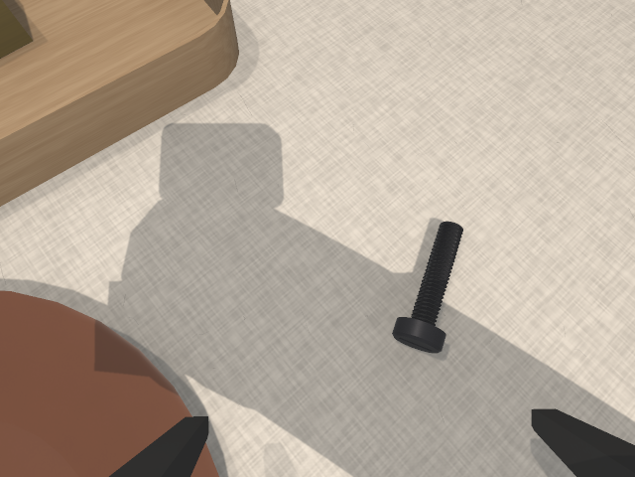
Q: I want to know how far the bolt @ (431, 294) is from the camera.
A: 7.7 in
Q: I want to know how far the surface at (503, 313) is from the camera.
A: 8.3 in
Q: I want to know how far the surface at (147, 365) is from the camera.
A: 7.0 in
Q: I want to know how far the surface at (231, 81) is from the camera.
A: 9.9 in
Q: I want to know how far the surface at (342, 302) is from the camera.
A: 8.3 in
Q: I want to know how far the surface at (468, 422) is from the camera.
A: 7.6 in
